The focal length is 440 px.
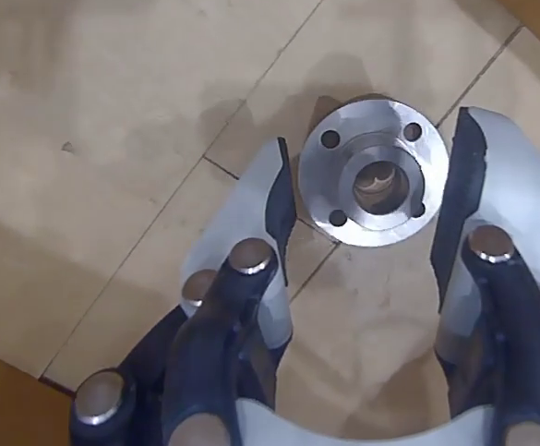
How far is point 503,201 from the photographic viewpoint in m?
0.090

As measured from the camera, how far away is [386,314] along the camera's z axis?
183 mm

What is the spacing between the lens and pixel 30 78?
0.155 m

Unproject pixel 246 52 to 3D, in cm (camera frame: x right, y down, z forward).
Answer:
(-1.0, -5.6, 14.7)

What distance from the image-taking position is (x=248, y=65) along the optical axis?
14.9cm

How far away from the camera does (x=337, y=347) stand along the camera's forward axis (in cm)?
18.9

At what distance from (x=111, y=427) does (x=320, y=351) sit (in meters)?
0.123

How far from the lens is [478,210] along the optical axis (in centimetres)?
9.0

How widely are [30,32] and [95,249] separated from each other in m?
0.076

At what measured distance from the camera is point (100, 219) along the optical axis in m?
0.173

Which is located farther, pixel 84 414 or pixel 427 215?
pixel 427 215

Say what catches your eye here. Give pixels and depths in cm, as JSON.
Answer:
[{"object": "box floor", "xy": [77, 45], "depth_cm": 15.0}, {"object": "round metal flange", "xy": [370, 182], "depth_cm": 15.9}]

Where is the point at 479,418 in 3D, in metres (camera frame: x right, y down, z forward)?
(0.029, 0.028, 0.061)

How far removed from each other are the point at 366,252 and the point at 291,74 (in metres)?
0.073

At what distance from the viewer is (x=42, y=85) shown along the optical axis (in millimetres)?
156

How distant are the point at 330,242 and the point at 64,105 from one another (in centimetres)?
10.1

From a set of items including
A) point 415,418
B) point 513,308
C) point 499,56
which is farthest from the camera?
point 415,418

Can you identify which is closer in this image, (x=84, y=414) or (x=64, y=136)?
(x=84, y=414)
